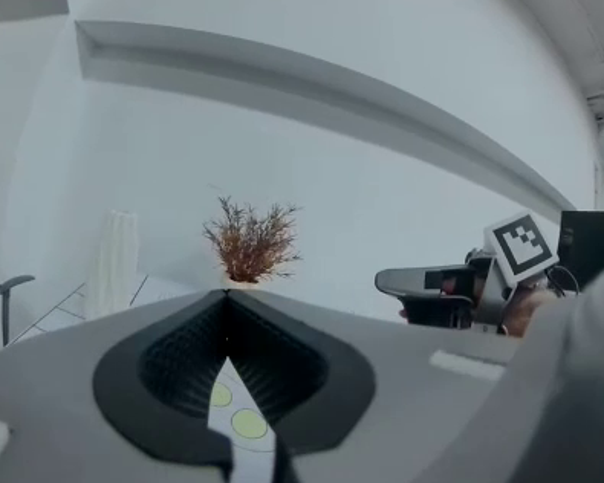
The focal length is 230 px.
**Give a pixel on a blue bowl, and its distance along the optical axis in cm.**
not in frame

